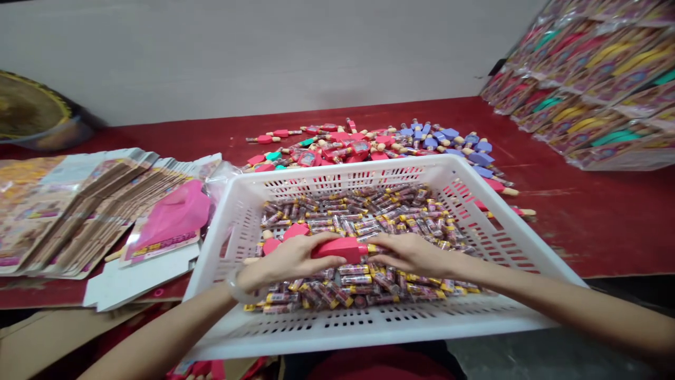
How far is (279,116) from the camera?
1017 mm

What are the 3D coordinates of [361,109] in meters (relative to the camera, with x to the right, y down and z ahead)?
(0.178, -0.671, 1.043)

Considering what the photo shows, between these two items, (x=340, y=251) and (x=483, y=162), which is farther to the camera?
(x=483, y=162)

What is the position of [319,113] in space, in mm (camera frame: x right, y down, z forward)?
(-82, -634, 1038)

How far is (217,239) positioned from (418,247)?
14.62 inches

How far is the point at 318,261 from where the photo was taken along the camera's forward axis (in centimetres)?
23.6

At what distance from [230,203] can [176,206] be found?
333mm

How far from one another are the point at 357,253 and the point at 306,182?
0.301 meters

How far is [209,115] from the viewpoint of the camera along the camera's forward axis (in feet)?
4.572

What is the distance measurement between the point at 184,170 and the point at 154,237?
375 mm

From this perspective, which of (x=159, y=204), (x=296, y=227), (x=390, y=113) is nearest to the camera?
(x=296, y=227)

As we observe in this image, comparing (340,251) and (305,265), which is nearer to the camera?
(305,265)

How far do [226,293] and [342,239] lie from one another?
0.174 meters

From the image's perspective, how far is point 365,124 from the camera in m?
0.868

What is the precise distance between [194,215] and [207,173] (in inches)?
10.50

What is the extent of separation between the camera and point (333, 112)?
1053 millimetres

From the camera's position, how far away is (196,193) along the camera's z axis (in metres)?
0.521

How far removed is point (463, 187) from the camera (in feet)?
1.379

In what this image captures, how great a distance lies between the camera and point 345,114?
0.994m

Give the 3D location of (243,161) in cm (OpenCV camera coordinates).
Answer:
(-39.1, -16.9, 72.8)

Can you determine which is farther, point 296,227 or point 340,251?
point 296,227

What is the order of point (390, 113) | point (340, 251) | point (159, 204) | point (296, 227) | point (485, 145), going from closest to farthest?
point (340, 251), point (296, 227), point (159, 204), point (485, 145), point (390, 113)

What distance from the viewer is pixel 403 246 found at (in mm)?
244
